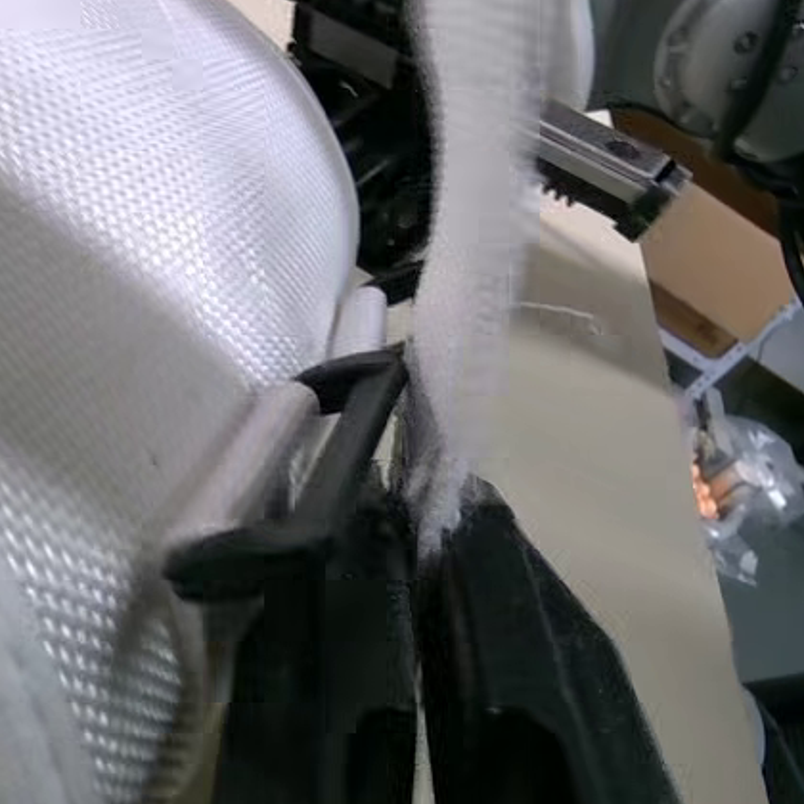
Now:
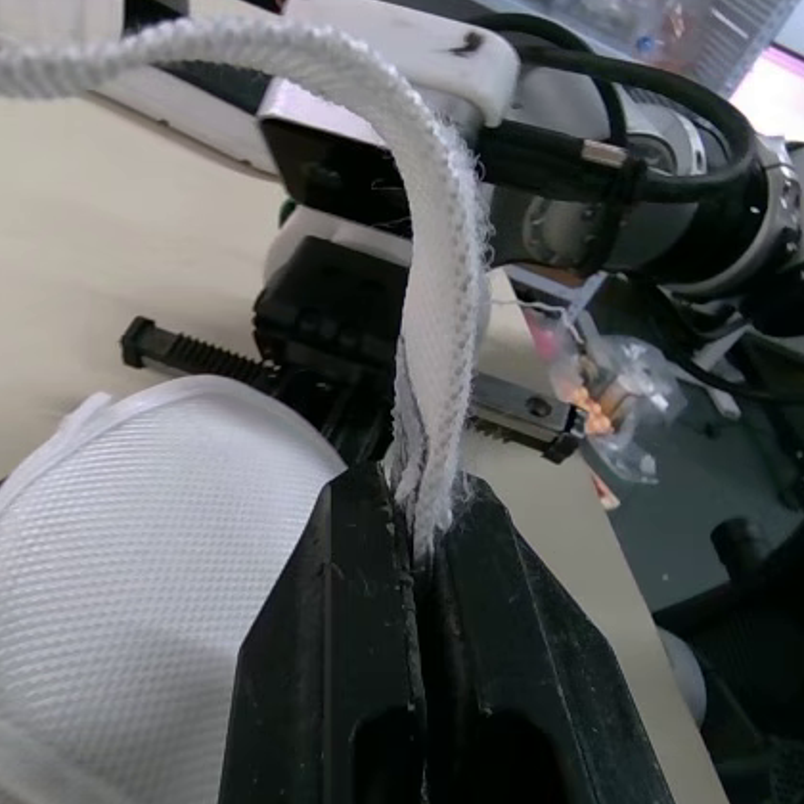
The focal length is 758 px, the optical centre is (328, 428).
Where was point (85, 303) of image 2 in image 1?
hidden
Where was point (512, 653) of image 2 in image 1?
on the gripper
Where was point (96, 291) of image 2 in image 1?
hidden
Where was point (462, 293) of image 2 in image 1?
moved
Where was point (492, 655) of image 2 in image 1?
on the gripper
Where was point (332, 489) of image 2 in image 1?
on the gripper
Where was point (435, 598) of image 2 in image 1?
on the gripper
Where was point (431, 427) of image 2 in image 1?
moved
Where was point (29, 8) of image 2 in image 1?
out of view
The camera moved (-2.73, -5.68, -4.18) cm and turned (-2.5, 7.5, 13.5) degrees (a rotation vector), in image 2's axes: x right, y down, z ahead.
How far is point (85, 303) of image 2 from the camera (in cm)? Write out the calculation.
Same point in image 1: hidden, so can't triangulate
Depth by eye ≈ 25.3 cm
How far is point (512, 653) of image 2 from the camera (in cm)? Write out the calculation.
Same point in image 1: it moves with the camera, so can't triangulate
Depth by eye ≈ 6.1 cm
